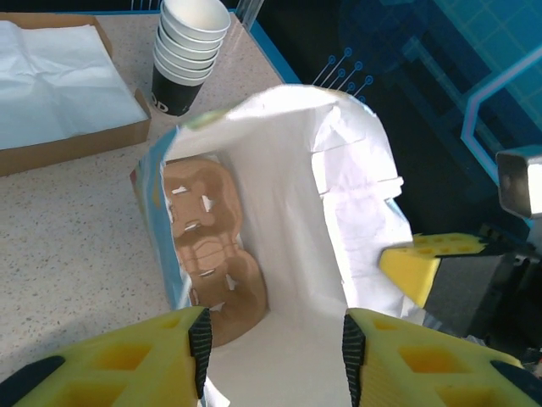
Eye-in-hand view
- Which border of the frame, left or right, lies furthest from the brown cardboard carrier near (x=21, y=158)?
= right
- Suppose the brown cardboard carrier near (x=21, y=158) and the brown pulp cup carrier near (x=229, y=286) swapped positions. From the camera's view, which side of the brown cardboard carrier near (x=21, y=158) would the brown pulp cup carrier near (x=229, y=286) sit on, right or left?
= left
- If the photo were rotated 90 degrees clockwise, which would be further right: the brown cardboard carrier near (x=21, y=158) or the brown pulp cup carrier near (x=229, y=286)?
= the brown cardboard carrier
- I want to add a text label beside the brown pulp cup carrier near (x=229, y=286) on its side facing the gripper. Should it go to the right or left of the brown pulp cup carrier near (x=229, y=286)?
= right
